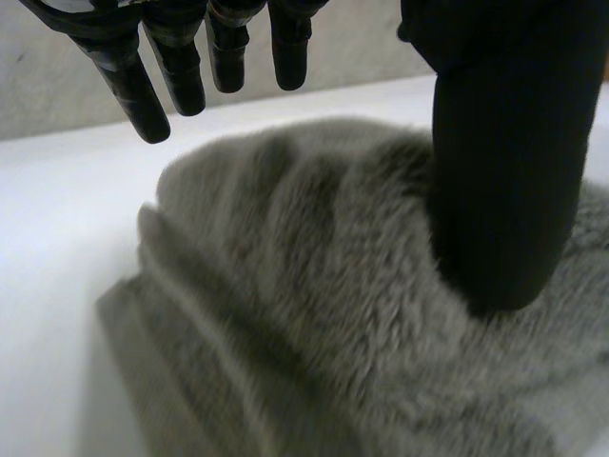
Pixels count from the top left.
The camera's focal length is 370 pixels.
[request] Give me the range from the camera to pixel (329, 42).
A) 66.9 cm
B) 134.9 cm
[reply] A
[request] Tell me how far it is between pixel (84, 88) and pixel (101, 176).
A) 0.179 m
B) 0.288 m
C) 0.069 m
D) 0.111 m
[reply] A
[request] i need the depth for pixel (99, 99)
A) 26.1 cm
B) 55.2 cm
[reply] B
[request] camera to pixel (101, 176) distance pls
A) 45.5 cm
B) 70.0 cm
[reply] A
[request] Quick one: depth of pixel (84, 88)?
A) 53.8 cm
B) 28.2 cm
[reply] A
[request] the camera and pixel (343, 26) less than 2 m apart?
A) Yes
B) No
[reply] A
